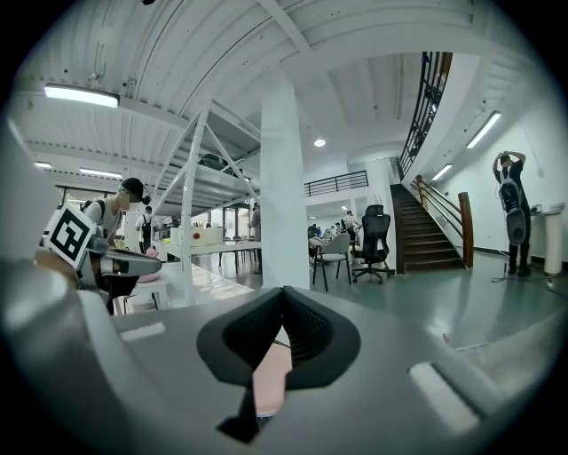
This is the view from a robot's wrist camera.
Prompt: how much behind the point at 193,275 is the point at 346,167
A rough figure will do. Answer in a sentence.
Response: I'd say 15 ft.

Prompt: So how far away from us is the point at 365,240 in this picture? A rough figure will do. Tell me briefly.
Response: Roughly 6 ft from the viewpoint.

Prompt: how far apart the point at 193,275 and the point at 335,165
A rough figure will do. Answer in a sentence.
Response: I'd say 22 ft.

Prompt: Determine the additional camera distance of the point at 406,189 over the point at 283,197. A rough figure will do. Tell me briefly.
Response: Just about 10 ft.

Prompt: I want the one farther from the camera, the point at 184,139 or the point at 335,165. Answer in a sentence.
Response: The farther one is the point at 335,165.

Prompt: Distance, the point at 184,139 to the point at 365,240? A rough figure will do. Tell me briefly.
Response: Roughly 8 ft in a straight line.

